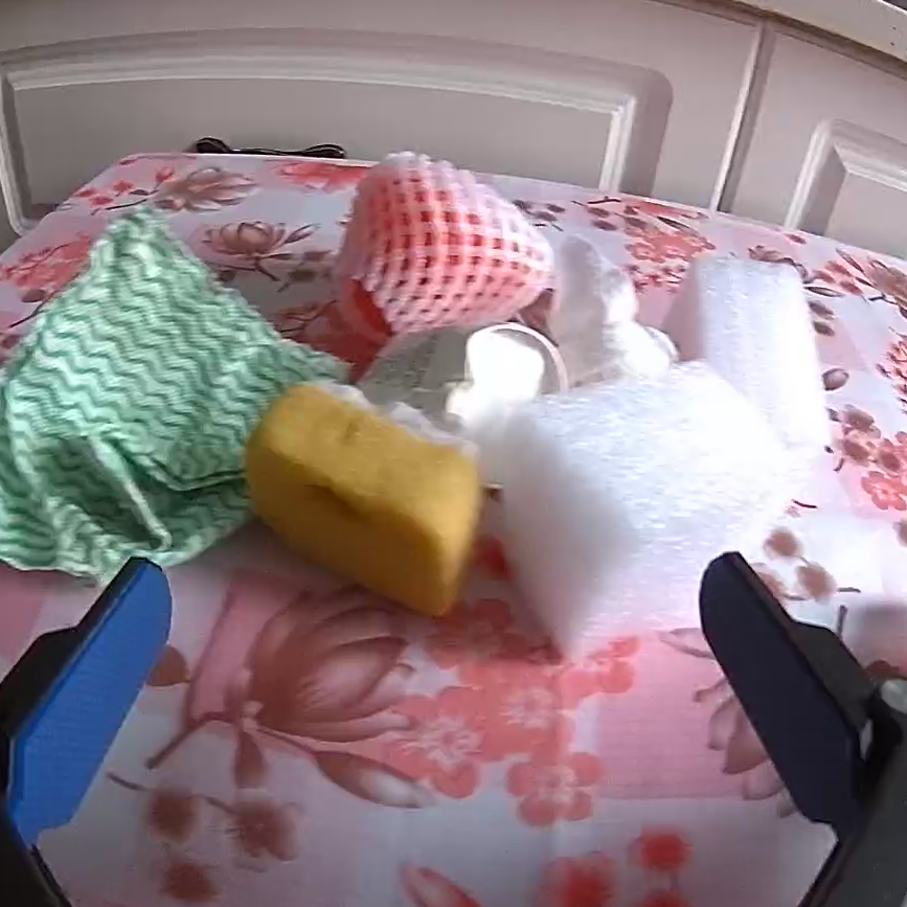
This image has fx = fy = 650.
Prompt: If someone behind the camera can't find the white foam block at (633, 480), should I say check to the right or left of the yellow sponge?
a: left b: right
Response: b

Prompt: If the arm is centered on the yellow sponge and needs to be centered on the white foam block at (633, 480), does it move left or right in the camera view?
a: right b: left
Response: a

